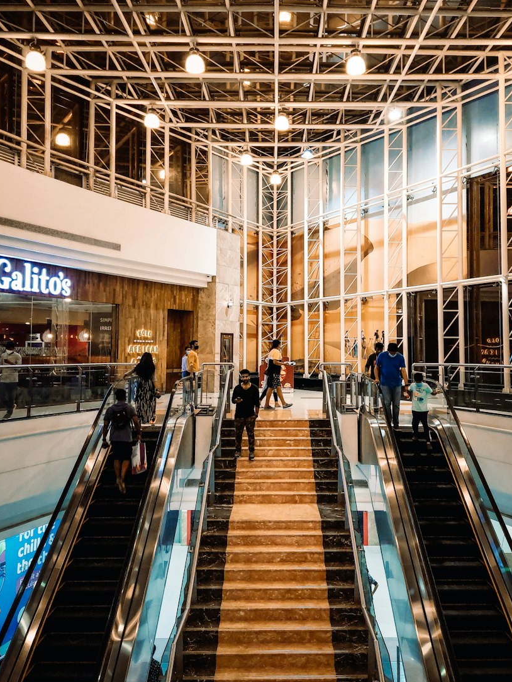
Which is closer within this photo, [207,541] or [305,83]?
[207,541]

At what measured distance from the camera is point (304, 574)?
774 centimetres

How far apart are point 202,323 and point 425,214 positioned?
28.4 feet

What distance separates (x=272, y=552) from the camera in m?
8.04

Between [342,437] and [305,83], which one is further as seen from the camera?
[305,83]

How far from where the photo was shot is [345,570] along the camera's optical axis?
776cm

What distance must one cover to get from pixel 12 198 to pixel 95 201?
9.13 ft

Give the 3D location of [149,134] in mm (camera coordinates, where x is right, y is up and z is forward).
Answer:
(-3652, 7095, 18027)

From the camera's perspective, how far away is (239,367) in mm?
21797

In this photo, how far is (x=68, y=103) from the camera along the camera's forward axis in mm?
15578

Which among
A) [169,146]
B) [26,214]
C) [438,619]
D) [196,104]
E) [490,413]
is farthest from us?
[169,146]

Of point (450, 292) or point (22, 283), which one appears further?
point (450, 292)

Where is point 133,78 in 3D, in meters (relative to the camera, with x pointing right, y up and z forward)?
(-3.72, 7.94, 15.88)

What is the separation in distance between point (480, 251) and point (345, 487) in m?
10.1

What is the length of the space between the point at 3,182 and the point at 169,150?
819 cm

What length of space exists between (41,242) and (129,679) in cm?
1042

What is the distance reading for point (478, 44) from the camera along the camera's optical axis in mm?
13673

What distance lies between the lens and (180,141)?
64.7ft

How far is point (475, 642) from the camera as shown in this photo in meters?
5.84

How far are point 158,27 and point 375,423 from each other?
1247cm

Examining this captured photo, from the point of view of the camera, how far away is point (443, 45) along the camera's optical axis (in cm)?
1405

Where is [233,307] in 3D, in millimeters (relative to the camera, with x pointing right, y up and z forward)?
(-854, 1283, 20387)

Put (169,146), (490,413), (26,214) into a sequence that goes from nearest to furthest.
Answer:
(490,413), (26,214), (169,146)
